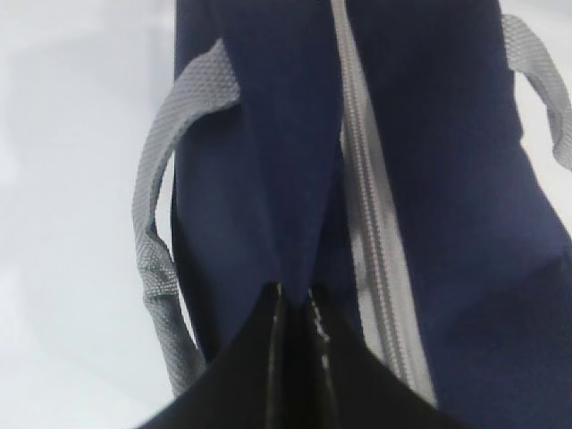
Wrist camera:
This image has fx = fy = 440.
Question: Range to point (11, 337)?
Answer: Depth: 33.9 centimeters.

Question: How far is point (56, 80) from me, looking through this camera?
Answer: About 36.2 centimeters.

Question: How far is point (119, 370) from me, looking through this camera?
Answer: It's roughly 33.4 centimeters from the lens.

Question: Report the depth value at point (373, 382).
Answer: Estimated at 7.3 centimeters.

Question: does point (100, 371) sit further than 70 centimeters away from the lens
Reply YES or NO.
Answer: NO

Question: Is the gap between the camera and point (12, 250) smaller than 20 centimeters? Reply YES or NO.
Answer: NO

